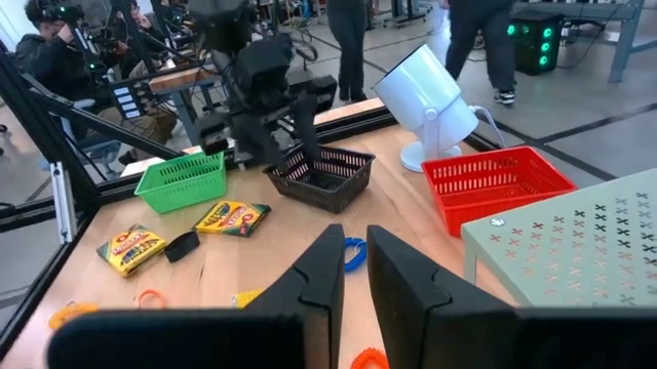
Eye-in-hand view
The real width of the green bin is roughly 15.1 cm.
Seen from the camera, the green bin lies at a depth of 57.2 cm.
